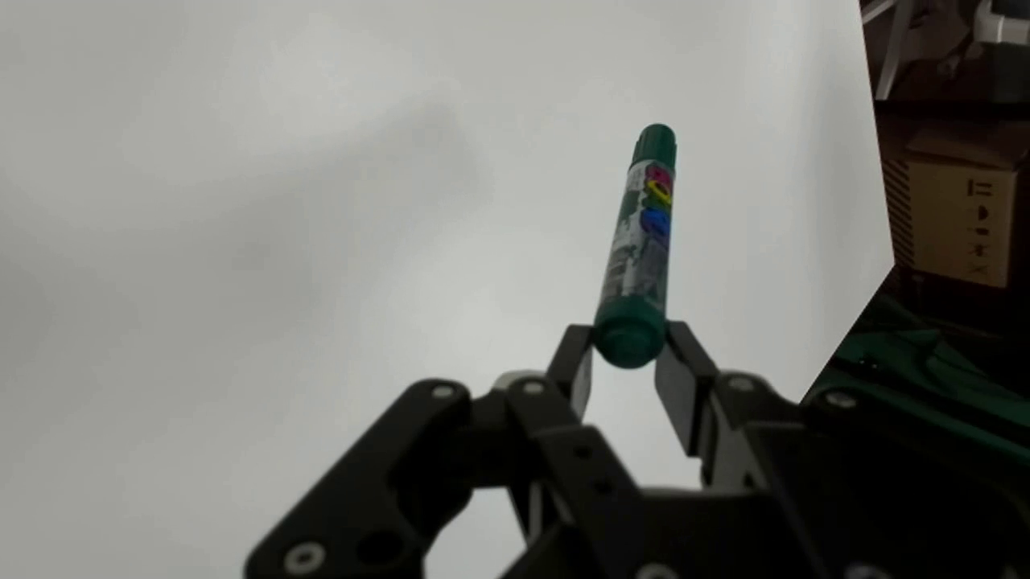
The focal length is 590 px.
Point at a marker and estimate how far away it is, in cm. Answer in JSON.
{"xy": [631, 310], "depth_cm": 15.2}
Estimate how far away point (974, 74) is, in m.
1.708
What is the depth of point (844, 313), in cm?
63.9
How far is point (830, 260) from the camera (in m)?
0.582
